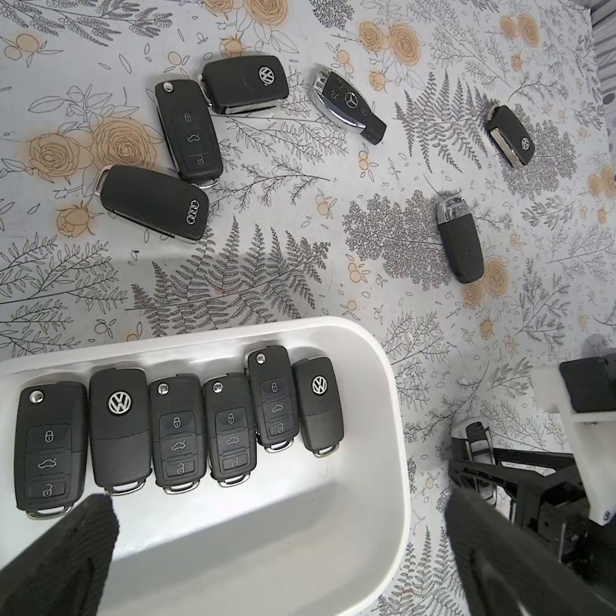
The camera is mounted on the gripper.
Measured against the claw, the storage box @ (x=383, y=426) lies right.
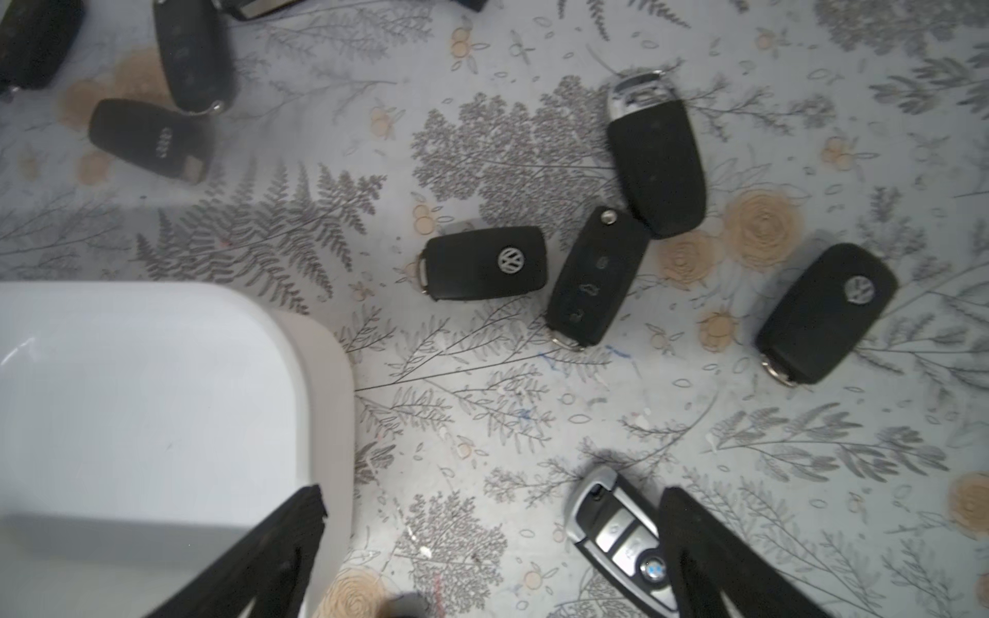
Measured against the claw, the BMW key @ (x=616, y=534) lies right.
